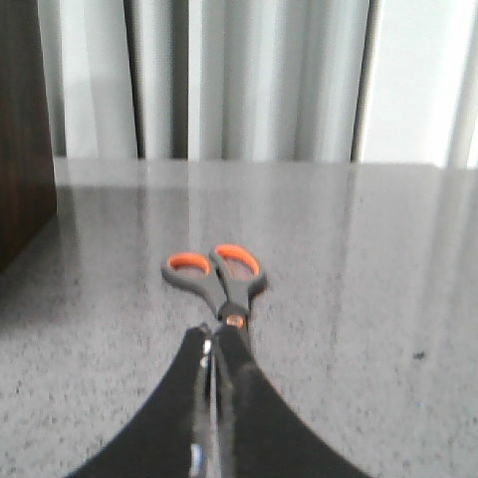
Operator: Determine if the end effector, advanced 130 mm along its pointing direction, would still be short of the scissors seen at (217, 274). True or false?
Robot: True.
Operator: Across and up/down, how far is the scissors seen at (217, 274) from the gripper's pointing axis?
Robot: 7 mm right, then 98 mm down.
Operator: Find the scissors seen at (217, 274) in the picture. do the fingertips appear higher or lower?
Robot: Lower.
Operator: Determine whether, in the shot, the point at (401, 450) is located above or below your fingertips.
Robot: Below.
